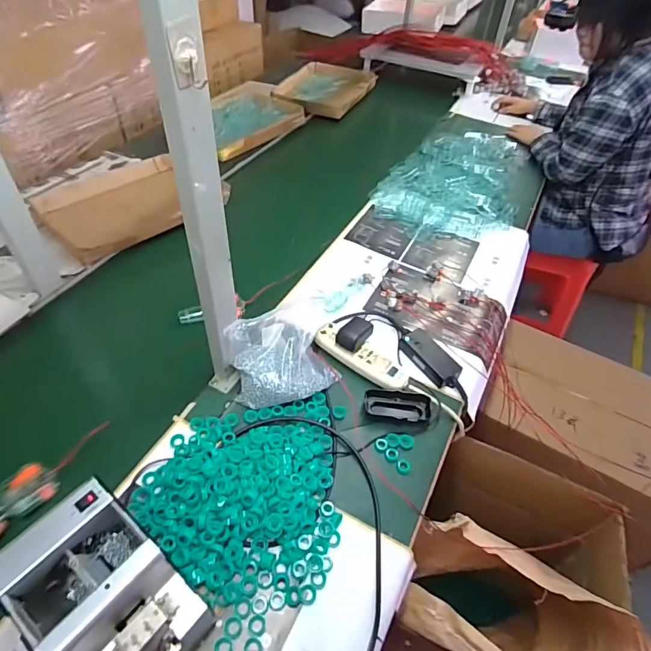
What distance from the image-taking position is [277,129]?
1.42 meters

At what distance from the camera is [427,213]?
1.16 meters

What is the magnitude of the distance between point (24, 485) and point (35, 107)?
41.65 inches

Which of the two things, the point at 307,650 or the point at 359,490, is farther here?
the point at 359,490

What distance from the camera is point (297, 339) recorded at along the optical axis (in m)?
0.76

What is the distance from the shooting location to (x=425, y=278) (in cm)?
100.2

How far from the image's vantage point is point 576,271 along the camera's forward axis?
158.2cm

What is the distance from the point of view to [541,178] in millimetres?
1385

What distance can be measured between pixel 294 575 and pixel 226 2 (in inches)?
83.02

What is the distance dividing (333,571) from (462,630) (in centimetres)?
24.4

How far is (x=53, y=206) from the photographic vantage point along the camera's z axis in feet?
3.52

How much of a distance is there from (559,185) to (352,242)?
755 mm

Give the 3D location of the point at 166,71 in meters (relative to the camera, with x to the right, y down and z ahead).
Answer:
(-0.148, -0.237, 0.417)

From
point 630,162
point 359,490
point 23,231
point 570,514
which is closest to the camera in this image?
point 359,490

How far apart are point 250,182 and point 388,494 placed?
1.14 metres

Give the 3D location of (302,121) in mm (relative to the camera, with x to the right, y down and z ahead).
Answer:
(-77, -691, 1518)

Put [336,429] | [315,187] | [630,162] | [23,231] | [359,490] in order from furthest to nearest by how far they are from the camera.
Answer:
1. [315,187]
2. [630,162]
3. [23,231]
4. [336,429]
5. [359,490]

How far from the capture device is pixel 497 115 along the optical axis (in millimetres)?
1686

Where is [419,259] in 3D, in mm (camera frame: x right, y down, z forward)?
(224, -157, 1066)

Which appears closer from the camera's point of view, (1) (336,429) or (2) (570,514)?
(1) (336,429)

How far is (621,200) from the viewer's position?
53.09 inches

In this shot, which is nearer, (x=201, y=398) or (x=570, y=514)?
(x=201, y=398)

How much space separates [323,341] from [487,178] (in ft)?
2.44
